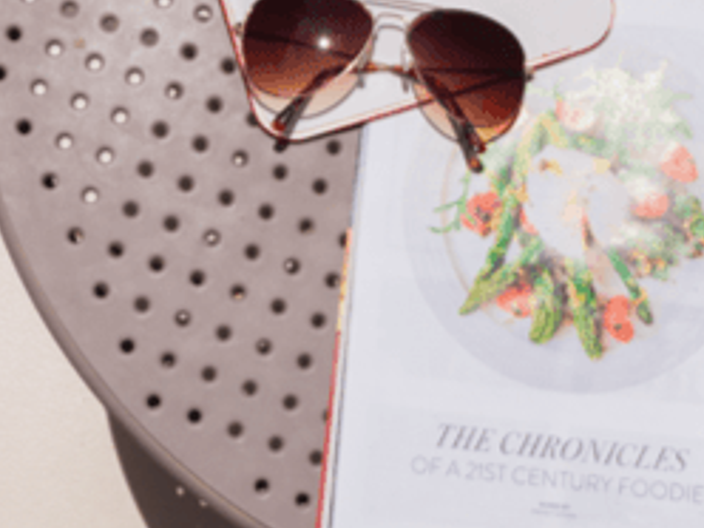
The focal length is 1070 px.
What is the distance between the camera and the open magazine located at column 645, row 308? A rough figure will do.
48 centimeters
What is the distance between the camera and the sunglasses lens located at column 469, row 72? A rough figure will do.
48 centimeters
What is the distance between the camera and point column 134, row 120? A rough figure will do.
50 centimeters
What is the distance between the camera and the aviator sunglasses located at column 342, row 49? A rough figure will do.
48 centimeters
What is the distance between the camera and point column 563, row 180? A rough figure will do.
49 centimeters
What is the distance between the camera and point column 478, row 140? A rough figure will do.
49 centimeters
